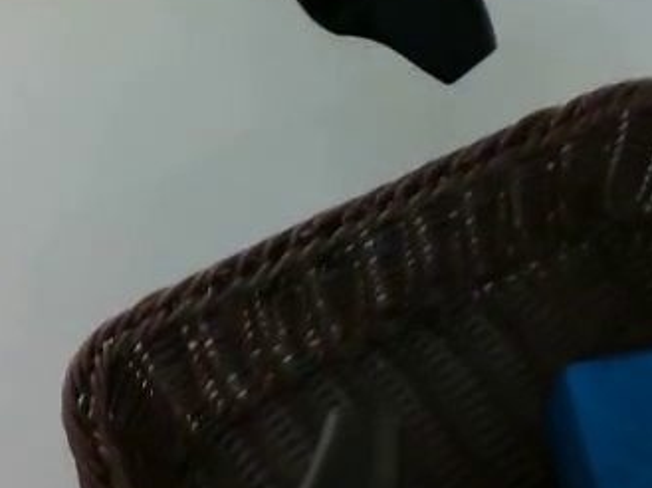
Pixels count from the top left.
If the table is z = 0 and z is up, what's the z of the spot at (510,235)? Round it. 0.03 m.
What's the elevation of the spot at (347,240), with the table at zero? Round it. 0.07 m.
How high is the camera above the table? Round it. 0.48 m.
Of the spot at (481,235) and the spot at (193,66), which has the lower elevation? The spot at (193,66).
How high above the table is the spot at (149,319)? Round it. 0.07 m.
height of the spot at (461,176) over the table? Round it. 0.07 m.
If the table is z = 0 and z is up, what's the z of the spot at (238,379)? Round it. 0.02 m.
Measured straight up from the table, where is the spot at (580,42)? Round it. 0.00 m.
